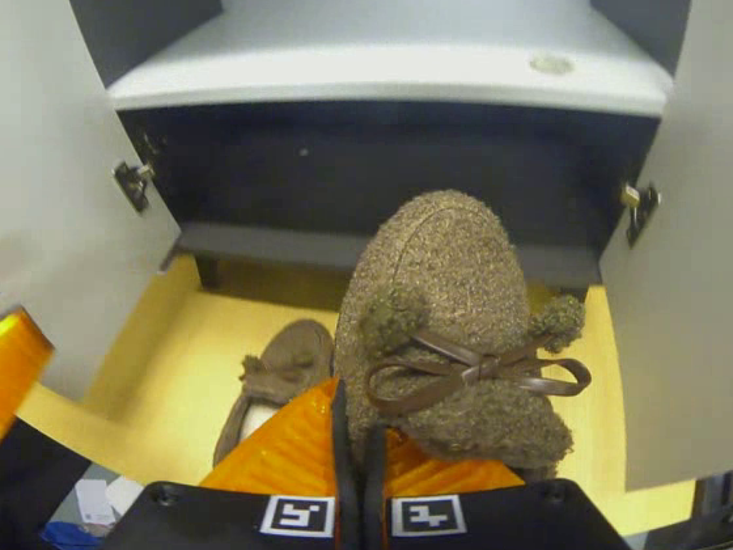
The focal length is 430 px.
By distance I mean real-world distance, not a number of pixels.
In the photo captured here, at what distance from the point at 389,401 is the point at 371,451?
0.65 inches

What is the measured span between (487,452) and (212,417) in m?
0.39

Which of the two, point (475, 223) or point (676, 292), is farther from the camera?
point (676, 292)

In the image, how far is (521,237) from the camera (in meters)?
0.38

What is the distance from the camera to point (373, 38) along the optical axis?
12.02 inches

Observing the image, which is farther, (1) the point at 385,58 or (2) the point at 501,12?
(2) the point at 501,12

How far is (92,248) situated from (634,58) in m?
0.49

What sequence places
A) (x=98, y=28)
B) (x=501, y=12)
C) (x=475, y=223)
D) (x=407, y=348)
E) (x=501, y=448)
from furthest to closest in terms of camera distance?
(x=501, y=12) → (x=98, y=28) → (x=475, y=223) → (x=407, y=348) → (x=501, y=448)

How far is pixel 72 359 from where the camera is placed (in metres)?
0.29

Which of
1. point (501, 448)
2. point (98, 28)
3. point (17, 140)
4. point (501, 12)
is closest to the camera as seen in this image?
point (501, 448)

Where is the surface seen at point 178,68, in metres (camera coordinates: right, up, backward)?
(-0.171, 0.203, -0.303)

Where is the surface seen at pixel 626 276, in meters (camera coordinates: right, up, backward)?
(0.208, -0.010, -0.290)

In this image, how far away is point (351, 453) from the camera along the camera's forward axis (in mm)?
106

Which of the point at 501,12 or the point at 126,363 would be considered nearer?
the point at 501,12

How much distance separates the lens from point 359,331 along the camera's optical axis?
13.0cm

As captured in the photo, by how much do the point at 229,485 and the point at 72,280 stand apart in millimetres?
294

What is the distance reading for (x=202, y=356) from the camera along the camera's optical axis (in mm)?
458

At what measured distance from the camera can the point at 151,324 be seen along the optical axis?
491 mm

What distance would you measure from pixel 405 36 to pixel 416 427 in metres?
0.35

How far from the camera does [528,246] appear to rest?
369 millimetres

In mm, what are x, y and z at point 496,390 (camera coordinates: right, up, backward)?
(35, -36, -106)

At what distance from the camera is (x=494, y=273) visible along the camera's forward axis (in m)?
0.14

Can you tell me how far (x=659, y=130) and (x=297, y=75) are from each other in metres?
0.26
